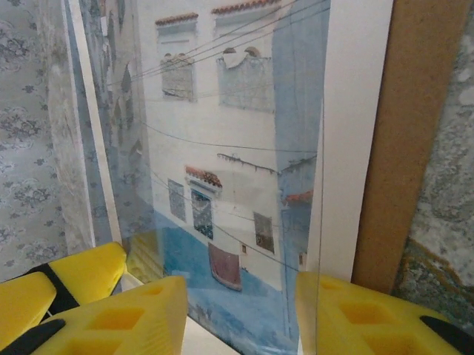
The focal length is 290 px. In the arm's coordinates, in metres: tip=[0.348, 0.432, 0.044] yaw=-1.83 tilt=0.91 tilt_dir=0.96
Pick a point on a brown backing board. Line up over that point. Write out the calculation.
Brown backing board: pixel (426, 27)
Going straight down, the gripper lands at: (281, 268)
Offset right in the picture ≈ 0.042 m
Offset up in the picture ≈ 0.071 m
Picture right, in the arm's axes = (cos(yaw), sin(yaw)) = (cos(-1.83), sin(-1.83)) = (-0.256, -0.967)
Picture up, in the arm's axes = (-sin(yaw), cos(yaw)) = (0.967, -0.256)
Move = offset right * picture right + offset up * picture up = 0.042 * (-0.256, -0.967) + 0.071 * (0.967, -0.256) = (0.058, -0.059) m
Goal = tip + move = (0.348, 0.432) + (0.058, -0.059) = (0.406, 0.373) m
Distance to move = sqrt(0.058^2 + (-0.059)^2) = 0.083 m
Lined up to begin with (within 0.02 m)? 0.083 >= 0.02, so no
